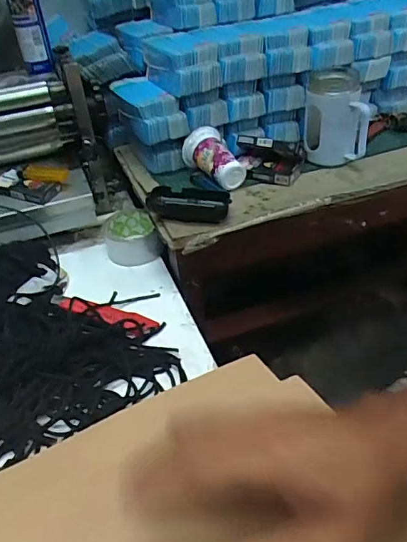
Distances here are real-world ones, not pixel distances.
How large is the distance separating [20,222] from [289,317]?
0.739 metres

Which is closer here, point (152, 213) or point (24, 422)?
point (24, 422)

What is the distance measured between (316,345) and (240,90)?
79.0 centimetres

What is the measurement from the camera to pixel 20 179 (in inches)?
27.89

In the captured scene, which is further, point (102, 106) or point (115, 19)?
point (115, 19)

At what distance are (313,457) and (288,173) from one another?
49.3 cm

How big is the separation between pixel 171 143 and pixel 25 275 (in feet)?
0.961

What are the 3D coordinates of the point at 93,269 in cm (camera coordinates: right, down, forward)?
(-16.7, -0.3, 71.4)

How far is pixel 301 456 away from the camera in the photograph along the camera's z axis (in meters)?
0.275

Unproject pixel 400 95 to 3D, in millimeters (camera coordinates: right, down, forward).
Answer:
(346, -308, 830)

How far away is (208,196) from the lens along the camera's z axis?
0.632 metres

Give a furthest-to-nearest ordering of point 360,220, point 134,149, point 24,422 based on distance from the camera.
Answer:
point 134,149 → point 360,220 → point 24,422

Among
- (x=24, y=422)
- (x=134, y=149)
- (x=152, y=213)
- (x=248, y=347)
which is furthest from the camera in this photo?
(x=248, y=347)

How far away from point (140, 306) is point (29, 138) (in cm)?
34.0

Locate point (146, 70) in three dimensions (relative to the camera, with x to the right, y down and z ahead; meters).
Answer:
(-0.096, -0.339, 0.786)

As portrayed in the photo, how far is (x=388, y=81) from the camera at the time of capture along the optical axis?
0.806m

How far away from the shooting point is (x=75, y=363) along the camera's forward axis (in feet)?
1.761

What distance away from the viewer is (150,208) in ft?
2.100

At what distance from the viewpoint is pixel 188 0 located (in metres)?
0.800

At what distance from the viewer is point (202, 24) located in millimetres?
797

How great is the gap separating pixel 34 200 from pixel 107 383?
0.312 metres

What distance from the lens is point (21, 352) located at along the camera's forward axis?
0.517 metres

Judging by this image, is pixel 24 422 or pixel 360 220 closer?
pixel 24 422
